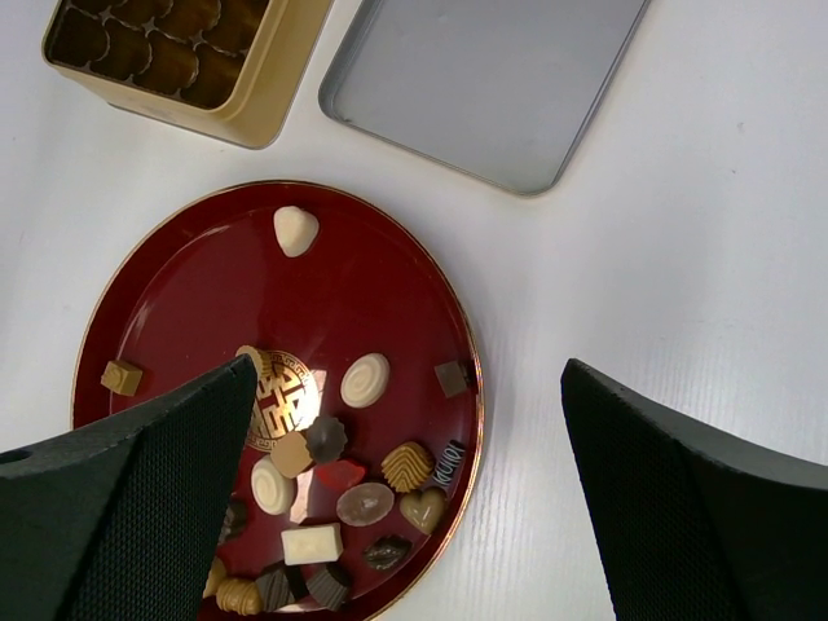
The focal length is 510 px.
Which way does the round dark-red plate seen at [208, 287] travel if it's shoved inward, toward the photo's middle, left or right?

Right.

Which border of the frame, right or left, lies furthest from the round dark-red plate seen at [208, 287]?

Right.

